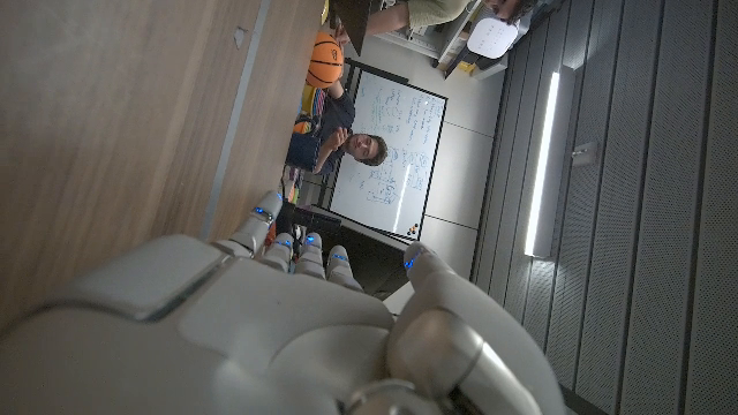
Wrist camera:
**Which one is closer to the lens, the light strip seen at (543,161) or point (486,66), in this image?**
the light strip seen at (543,161)

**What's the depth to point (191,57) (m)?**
approximately 0.168 m

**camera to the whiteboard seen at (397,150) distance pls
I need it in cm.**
approximately 211.5 cm

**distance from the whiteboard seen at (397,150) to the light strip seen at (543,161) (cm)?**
approximately 103.0 cm

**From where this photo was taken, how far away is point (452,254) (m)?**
approximately 2.459 m

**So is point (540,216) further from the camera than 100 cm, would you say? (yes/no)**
yes

